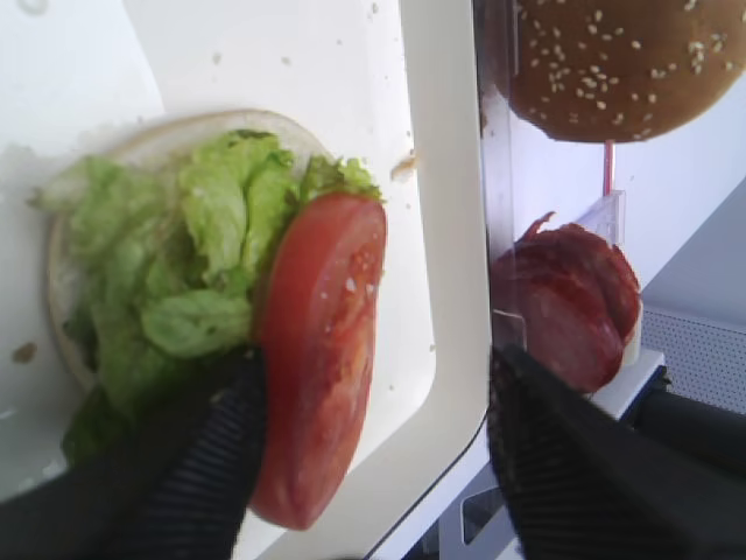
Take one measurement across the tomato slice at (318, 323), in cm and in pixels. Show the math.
True size: about 8.6 cm
Edge pixels: (296, 529), (332, 194)
Size in the image = sqrt((332 - 296)^2 + (529 - 194)^2) = 337 px
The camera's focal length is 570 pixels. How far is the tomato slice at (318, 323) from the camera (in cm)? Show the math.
Depth = focal length * true size / size in the image = 570 * 8.6 / 337 = 14.5 cm
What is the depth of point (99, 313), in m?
0.115
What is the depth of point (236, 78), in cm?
15.4
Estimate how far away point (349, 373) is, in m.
0.157
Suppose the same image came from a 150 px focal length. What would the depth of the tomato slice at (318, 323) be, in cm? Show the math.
Depth = focal length * true size / size in the image = 150 * 8.6 / 337 = 3.8 cm
